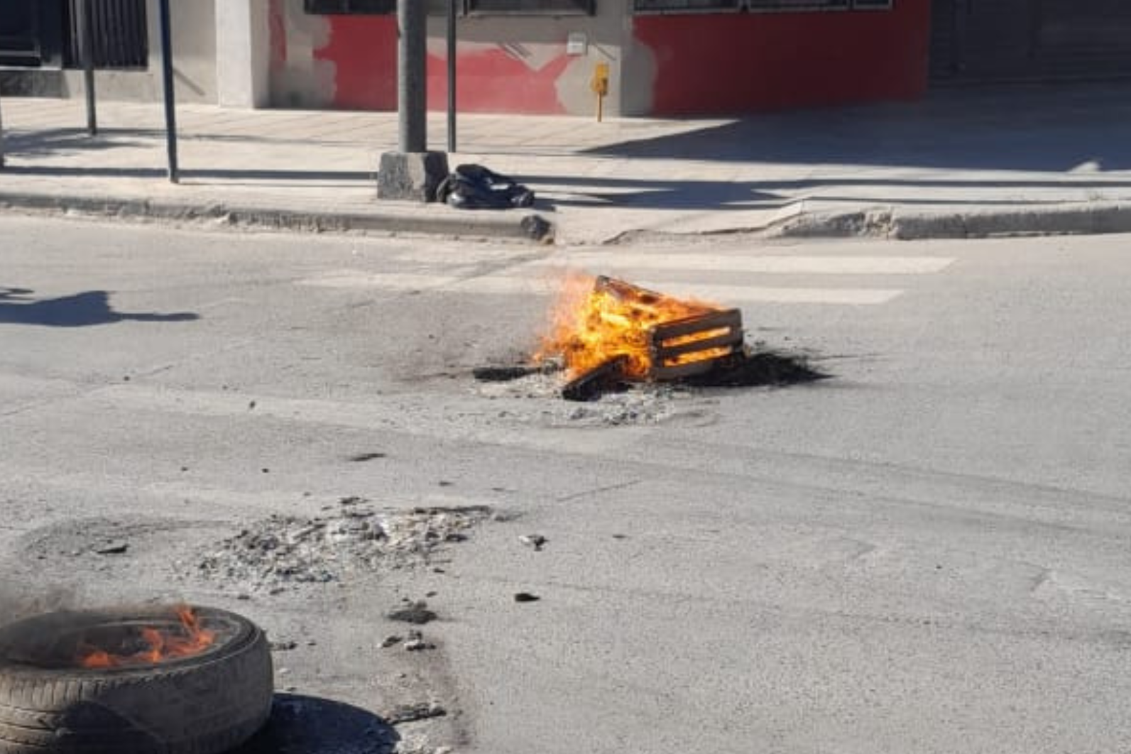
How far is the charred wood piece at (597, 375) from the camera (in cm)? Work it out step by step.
Edges: (561, 395), (626, 364)
Physical span ≈ 35.1 cm
Span in the image = sqrt((626 - 561)^2 + (395 - 364)^2) = 72 px
Focal length ≈ 1800 px
Distance = focal length * physical span / span in the image = 1800 * 35.1 / 72 = 877.5 cm
